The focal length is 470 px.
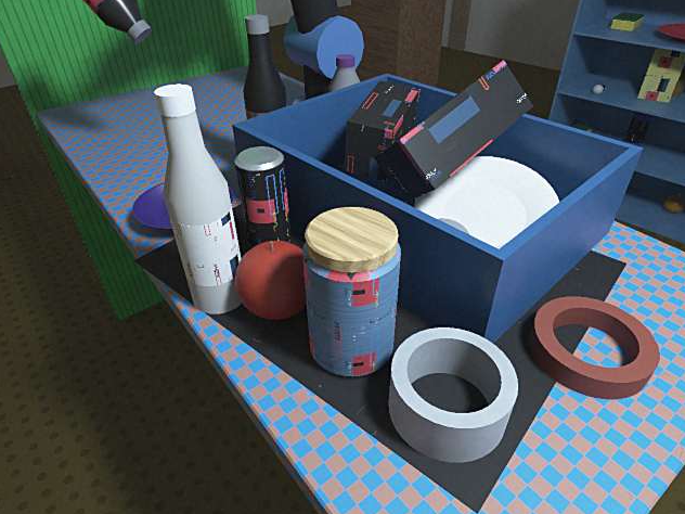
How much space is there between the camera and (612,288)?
21.23 inches

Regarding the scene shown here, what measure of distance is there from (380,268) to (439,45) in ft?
5.995

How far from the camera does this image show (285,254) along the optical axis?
0.472m

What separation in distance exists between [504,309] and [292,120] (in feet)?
1.305

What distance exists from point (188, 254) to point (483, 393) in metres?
0.308

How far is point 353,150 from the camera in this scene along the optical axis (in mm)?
621

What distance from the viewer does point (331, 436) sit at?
1.308ft

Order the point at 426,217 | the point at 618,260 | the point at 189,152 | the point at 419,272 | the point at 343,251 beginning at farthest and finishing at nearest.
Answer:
1. the point at 618,260
2. the point at 419,272
3. the point at 426,217
4. the point at 189,152
5. the point at 343,251

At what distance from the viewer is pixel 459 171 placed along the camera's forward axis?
25.41 inches

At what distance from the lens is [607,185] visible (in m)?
0.514

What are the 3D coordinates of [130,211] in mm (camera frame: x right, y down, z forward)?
(-304, -64, 680)

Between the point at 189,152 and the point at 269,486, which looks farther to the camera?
the point at 269,486

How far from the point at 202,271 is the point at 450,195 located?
0.340 metres

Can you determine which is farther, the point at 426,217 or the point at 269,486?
the point at 269,486

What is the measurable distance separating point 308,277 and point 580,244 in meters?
0.340

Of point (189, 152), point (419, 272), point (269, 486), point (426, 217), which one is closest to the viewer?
point (189, 152)

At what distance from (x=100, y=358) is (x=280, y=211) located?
0.969 m

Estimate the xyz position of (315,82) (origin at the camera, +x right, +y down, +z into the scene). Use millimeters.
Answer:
(-48, -316, 863)

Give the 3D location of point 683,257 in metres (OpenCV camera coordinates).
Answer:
(0.419, 0.001, 0.583)

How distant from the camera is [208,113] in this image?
975mm

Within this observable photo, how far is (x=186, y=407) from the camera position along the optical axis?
1.133 m

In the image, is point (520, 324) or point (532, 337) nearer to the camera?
point (532, 337)

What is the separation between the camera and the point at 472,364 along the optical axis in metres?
0.426
